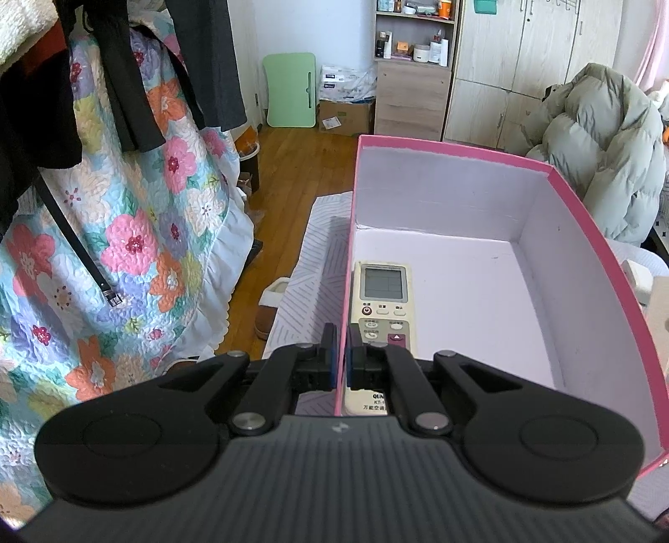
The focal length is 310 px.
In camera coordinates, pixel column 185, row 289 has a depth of eight hundred thirteen millimetres.
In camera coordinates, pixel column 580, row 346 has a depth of one hundred ninety-three millimetres.
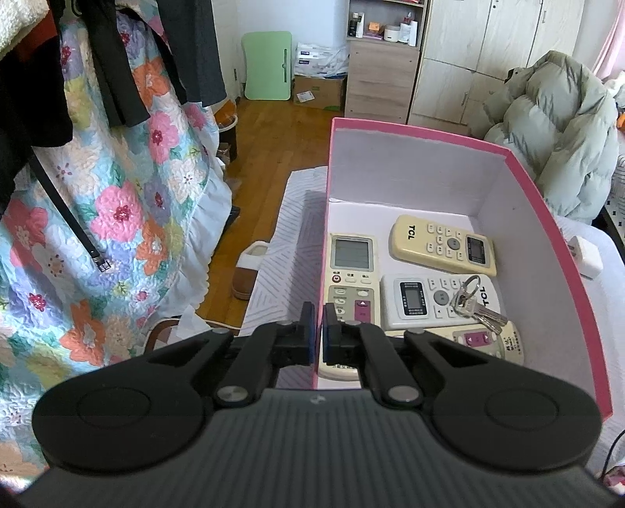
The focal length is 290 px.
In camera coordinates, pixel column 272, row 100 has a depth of two thousand one hundred sixty-one millimetres.
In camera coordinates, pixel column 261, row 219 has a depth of one thousand three hundred twenty-seven millimetres.
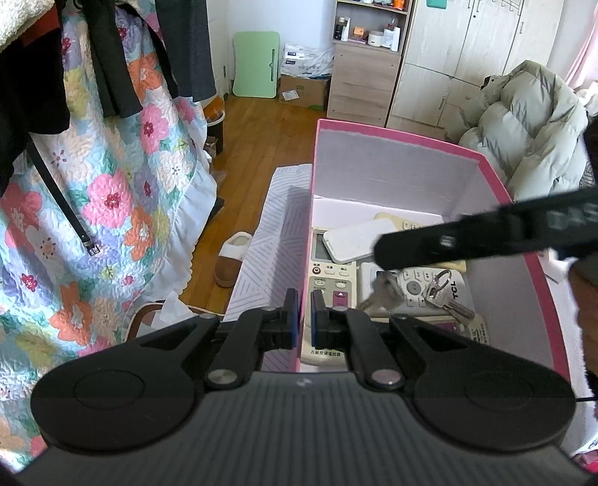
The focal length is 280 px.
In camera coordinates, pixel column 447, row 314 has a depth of two hundred thirty-nine millimetres.
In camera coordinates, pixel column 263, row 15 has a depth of one thousand six hundred sixty-one millimetres.
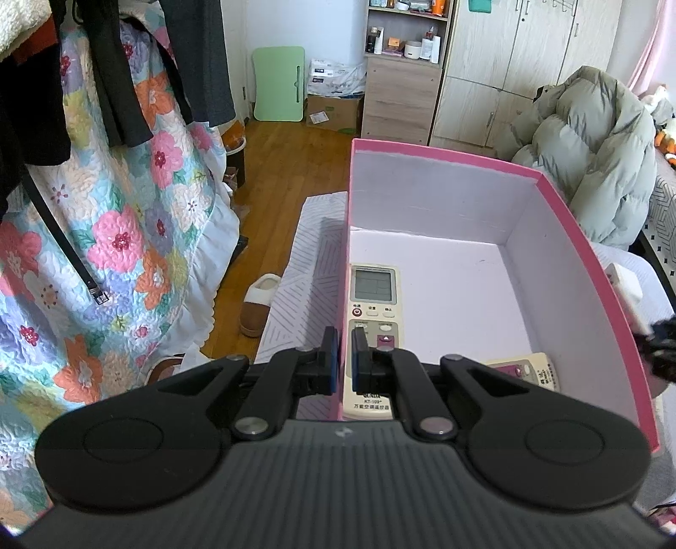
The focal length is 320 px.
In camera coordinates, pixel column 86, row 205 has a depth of four hundred fifty-nine millimetres.
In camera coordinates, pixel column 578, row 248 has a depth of two hundred fourteen millimetres.
